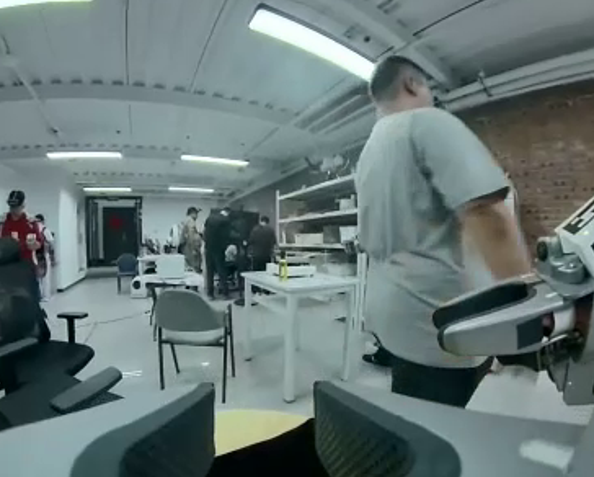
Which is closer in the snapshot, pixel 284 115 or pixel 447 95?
pixel 447 95

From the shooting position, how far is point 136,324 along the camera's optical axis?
8.611 feet

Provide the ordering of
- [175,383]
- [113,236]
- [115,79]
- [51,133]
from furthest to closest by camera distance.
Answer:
[113,236] → [51,133] → [115,79] → [175,383]

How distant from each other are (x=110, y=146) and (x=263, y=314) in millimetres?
4030

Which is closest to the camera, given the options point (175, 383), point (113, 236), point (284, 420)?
point (284, 420)

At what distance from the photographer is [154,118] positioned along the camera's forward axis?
10.009ft

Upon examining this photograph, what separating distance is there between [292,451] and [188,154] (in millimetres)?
4272

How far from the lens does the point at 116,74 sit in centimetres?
197.6

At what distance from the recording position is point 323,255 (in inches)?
137.43

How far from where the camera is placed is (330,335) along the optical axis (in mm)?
2645

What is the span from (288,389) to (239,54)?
9.534 ft

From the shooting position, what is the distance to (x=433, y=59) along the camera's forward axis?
1995mm

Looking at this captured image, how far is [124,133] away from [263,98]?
233.6 centimetres

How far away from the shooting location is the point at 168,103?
2.476 metres

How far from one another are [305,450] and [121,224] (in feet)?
18.946

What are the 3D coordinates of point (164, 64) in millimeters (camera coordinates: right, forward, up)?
(-1286, 2048, 1829)

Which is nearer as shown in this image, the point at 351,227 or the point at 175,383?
the point at 175,383

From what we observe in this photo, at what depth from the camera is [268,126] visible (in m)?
3.716

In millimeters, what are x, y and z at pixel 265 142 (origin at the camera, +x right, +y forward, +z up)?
(-538, 4286, 1718)

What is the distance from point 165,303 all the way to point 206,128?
322.6cm

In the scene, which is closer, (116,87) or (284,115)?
(116,87)

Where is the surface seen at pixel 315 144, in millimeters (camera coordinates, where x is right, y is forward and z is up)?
(364, 4472, 1726)

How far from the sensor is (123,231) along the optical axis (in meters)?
4.593
